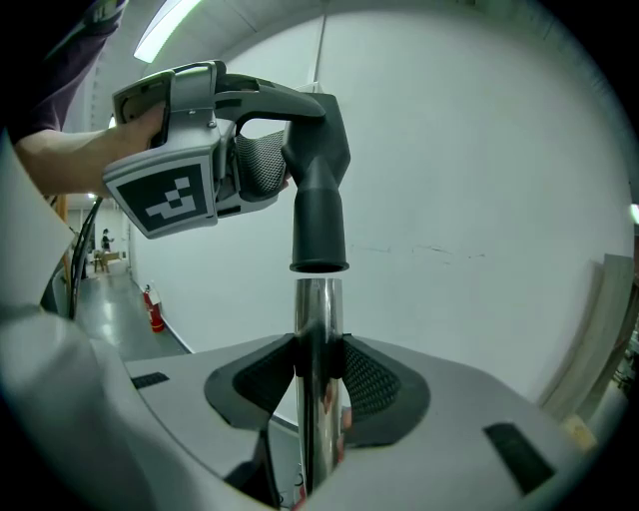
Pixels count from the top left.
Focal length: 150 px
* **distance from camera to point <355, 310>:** 35.1 cm
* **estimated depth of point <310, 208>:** 9.2 cm
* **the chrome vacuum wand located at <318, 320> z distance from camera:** 9.3 cm
